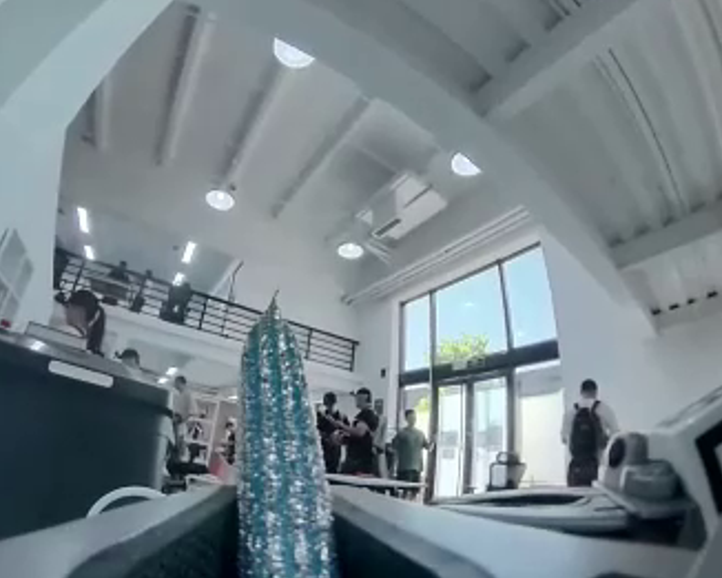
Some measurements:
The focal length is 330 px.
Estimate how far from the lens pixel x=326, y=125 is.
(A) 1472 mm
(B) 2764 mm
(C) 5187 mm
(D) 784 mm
(C) 5187 mm
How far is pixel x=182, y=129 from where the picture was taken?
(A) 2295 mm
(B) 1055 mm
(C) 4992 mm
(C) 4992 mm
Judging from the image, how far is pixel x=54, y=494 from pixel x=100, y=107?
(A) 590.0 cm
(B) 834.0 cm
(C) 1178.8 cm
(A) 590.0 cm
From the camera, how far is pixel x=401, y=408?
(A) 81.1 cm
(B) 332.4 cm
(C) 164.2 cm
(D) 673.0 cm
(D) 673.0 cm
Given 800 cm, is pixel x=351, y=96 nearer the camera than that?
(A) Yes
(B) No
(A) Yes
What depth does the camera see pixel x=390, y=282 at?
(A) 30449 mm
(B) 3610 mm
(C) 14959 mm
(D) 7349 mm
(D) 7349 mm
